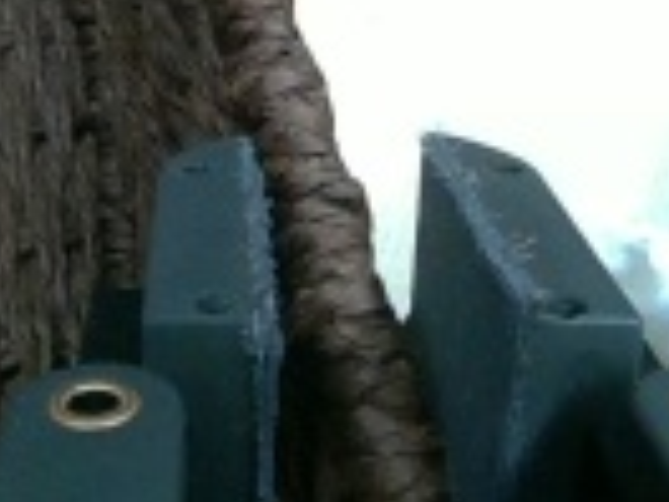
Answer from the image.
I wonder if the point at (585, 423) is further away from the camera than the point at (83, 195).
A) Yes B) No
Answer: B
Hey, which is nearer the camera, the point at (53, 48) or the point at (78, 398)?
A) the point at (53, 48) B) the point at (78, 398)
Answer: B
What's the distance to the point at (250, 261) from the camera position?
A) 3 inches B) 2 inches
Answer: A
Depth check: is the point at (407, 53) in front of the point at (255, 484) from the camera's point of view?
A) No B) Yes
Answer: A
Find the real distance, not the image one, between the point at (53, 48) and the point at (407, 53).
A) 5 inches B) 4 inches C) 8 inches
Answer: B
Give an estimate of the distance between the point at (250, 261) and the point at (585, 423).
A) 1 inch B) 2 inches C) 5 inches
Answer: A
